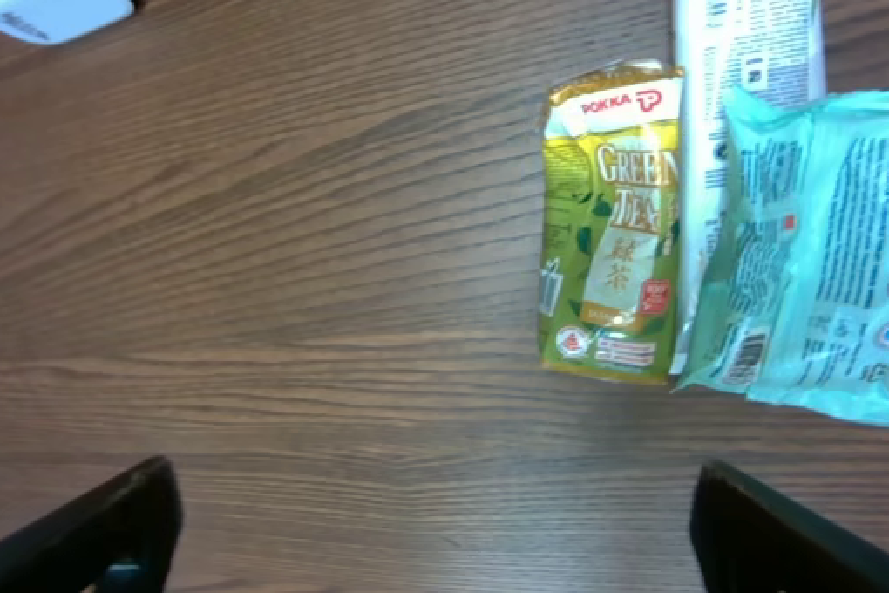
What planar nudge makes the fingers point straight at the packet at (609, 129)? I'd say 6.9 cm to the right and 3.4 cm up.
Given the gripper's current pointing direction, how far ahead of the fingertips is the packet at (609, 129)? The packet at (609, 129): 15.7 cm.
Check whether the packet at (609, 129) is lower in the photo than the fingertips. No.
